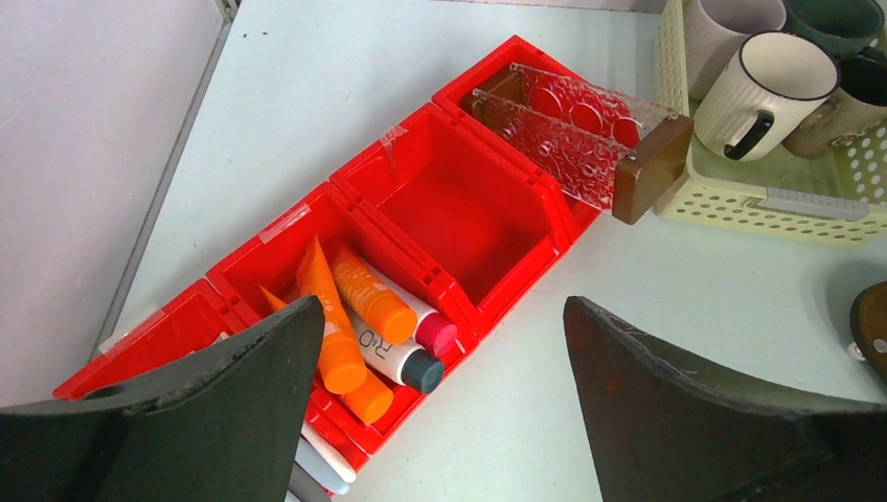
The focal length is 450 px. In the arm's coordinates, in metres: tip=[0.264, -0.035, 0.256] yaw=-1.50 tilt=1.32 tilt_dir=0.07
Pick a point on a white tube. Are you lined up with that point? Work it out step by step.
White tube: pixel (393, 356)
Going straight down, the gripper lands at: (445, 406)
Error right in the image: about -0.036 m
Error up in the image: about 0.025 m
Image right, in the arm's axes = (cos(yaw), sin(yaw)) = (cos(-1.50), sin(-1.50)) = (0.071, -0.997)
Image up, in the arm's axes = (-sin(yaw), cos(yaw)) = (0.997, 0.071)
Move = error right * image right + error up * image up = -0.036 * (0.071, -0.997) + 0.025 * (0.997, 0.071) = (0.022, 0.038) m
Target = tip + move = (0.264, -0.035) + (0.022, 0.038) = (0.286, 0.003) m
Length of the move = sqrt(0.022^2 + 0.038^2) = 0.044 m
Lined up (within 0.02 m)? 0.044 >= 0.02, so no
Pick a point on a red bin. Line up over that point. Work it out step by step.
Red bin: pixel (459, 208)
Going straight down, the gripper lands at: (445, 406)
Error right in the image: about 0.014 m
Error up in the image: about 0.186 m
Image right, in the arm's axes = (cos(yaw), sin(yaw)) = (cos(-1.50), sin(-1.50)) = (0.071, -0.997)
Image up, in the arm's axes = (-sin(yaw), cos(yaw)) = (0.997, 0.071)
Move = error right * image right + error up * image up = 0.014 * (0.071, -0.997) + 0.186 * (0.997, 0.071) = (0.186, -0.001) m
Target = tip + move = (0.264, -0.035) + (0.186, -0.001) = (0.450, -0.036) m
Length of the move = sqrt(0.186^2 + (-0.001)^2) = 0.186 m
Lined up before moving (within 0.02 m)? 0.186 >= 0.02, so no
